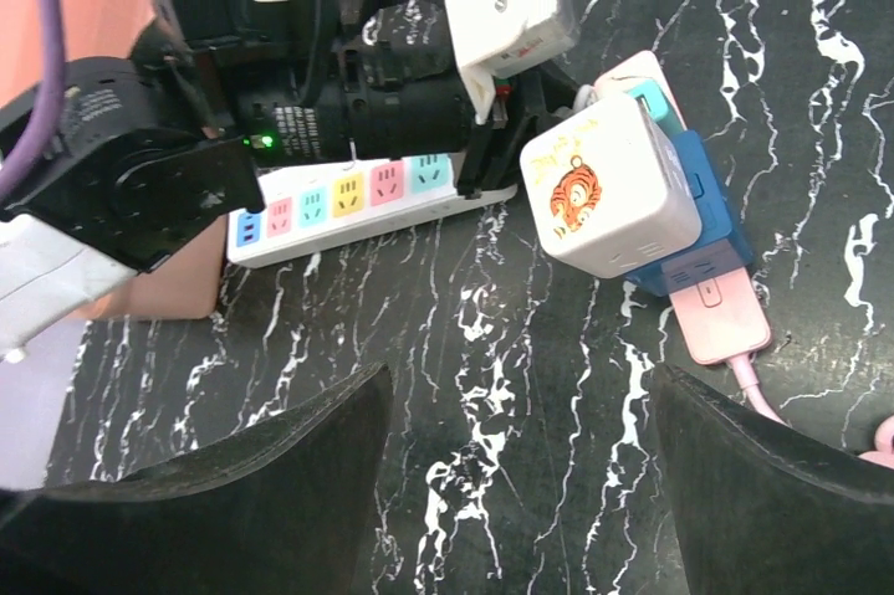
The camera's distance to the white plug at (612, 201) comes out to 7.9 inches.
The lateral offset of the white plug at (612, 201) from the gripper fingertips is 1.4 inches to the right.
